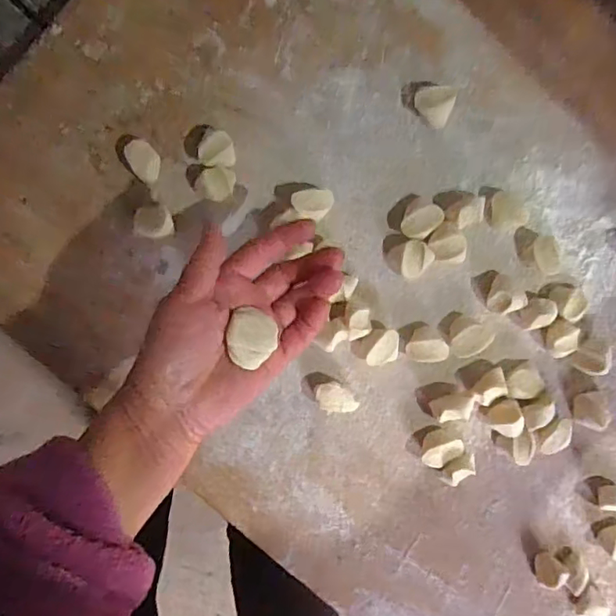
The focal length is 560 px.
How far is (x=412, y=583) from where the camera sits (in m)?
0.46

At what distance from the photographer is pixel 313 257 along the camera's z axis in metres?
0.38

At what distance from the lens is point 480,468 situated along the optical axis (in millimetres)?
449

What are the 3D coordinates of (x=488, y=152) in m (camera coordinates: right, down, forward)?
(0.136, -0.117, 0.424)

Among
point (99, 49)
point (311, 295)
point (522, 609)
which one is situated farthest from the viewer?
point (522, 609)

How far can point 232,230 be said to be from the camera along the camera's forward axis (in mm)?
422

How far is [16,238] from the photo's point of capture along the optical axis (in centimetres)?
42.2

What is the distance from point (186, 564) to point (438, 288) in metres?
0.99

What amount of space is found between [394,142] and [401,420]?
215mm

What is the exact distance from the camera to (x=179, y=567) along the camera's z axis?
46.43 inches

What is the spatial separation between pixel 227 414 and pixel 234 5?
295 millimetres

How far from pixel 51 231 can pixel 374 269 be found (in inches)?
9.67

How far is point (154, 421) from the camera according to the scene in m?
0.33

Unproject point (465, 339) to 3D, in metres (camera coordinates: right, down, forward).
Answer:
(0.120, 0.024, 0.431)

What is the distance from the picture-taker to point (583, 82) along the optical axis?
1.369ft

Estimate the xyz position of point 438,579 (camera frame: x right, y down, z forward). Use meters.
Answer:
(0.106, 0.221, 0.459)

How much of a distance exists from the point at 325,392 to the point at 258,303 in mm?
96

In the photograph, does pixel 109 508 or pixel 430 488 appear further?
pixel 430 488

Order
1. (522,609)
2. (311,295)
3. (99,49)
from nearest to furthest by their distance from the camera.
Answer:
(311,295), (99,49), (522,609)

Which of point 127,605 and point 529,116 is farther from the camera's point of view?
point 529,116

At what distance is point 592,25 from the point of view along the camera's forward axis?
42.5cm

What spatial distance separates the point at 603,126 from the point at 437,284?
0.17 m

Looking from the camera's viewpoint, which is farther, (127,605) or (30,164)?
(30,164)
